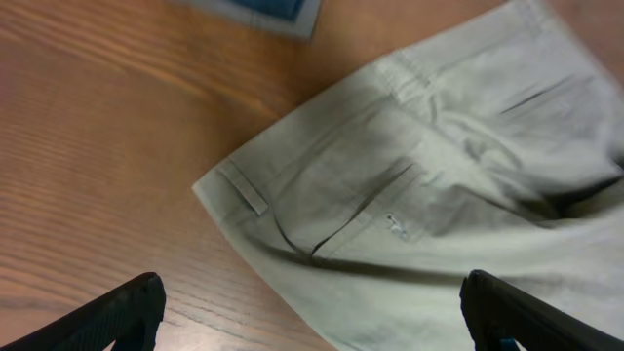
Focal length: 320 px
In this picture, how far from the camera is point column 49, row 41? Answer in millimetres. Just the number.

259

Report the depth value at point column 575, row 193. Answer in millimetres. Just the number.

295

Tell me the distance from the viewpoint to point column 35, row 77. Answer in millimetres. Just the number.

251

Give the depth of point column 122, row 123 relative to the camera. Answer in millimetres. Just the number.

257

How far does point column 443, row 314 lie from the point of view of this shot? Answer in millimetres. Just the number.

268

